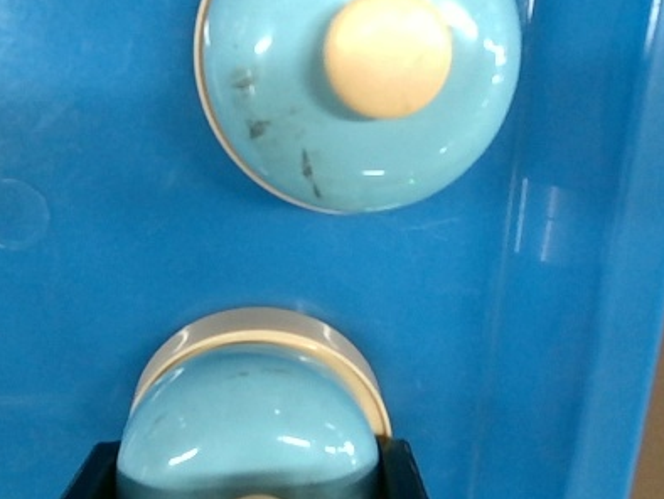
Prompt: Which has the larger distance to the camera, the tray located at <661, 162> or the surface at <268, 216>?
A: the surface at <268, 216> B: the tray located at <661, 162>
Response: A

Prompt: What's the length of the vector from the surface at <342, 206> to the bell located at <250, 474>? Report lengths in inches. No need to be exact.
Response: 2 inches.

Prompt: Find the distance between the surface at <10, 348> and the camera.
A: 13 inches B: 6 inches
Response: B

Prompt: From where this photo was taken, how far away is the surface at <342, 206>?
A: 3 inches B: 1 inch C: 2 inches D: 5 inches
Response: D

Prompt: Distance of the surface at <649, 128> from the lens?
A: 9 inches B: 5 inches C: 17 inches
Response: B

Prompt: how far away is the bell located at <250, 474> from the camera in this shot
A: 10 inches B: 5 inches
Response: B

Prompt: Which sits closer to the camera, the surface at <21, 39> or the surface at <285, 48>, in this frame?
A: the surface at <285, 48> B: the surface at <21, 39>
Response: A

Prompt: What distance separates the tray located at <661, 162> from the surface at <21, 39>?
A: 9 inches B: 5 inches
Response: B

